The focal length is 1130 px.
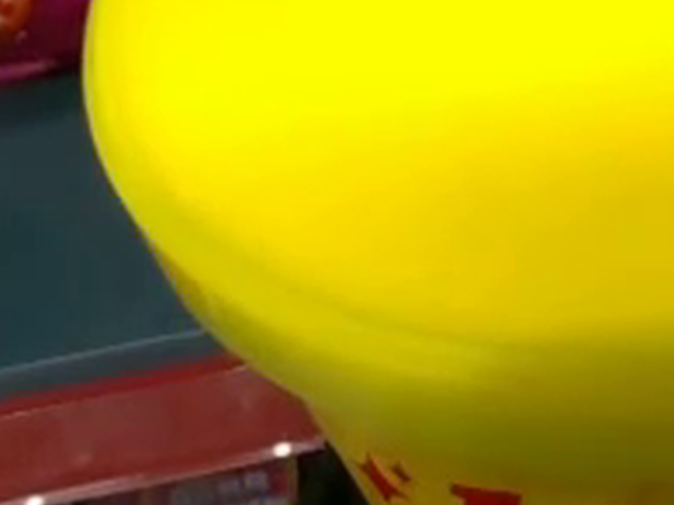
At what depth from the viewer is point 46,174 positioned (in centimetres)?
45.3

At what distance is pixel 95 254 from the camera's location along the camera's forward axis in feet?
1.349

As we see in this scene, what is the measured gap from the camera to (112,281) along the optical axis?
0.398 metres

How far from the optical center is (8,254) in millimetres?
420

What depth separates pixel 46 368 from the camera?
0.374m

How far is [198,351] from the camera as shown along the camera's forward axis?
36.9cm

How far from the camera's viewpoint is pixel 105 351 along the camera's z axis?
375 millimetres

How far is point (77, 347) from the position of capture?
0.378 meters

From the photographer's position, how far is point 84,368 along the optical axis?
37.2 centimetres
